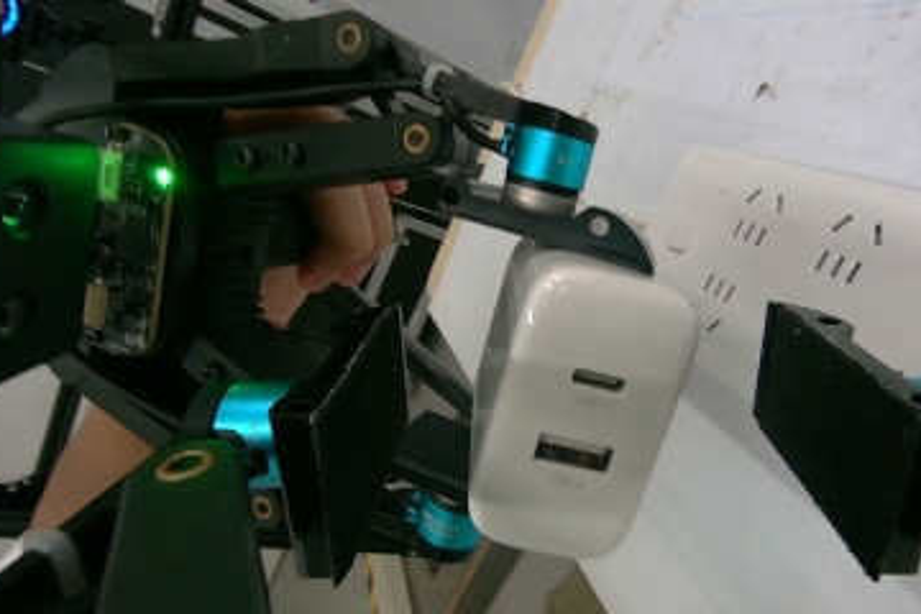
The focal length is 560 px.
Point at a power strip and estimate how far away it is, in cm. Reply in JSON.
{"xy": [878, 257], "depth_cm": 17.8}
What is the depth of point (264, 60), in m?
0.09
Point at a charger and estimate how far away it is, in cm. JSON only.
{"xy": [584, 410], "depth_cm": 7.4}
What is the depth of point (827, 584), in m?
0.19
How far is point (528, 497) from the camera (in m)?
0.08
